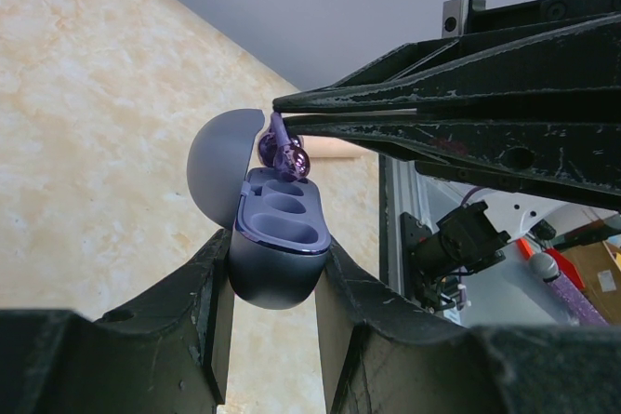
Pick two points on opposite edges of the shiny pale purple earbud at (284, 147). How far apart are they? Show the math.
Real span ≈ 1.5 cm
Opposite edges: (264, 164), (298, 137)
Apparent span = √((298 - 264)² + (164 - 137)²) = 43 px
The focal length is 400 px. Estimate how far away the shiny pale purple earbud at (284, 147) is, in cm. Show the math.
Distance = focal length · real span / apparent span = 400 · 1.5 / 43 = 14.0 cm
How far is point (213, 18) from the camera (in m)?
0.755
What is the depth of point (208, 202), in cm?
13.2
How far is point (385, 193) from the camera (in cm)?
72.8
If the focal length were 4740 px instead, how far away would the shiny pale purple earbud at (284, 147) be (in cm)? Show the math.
Distance = focal length · real span / apparent span = 4740 · 1.5 / 43 = 165.3 cm
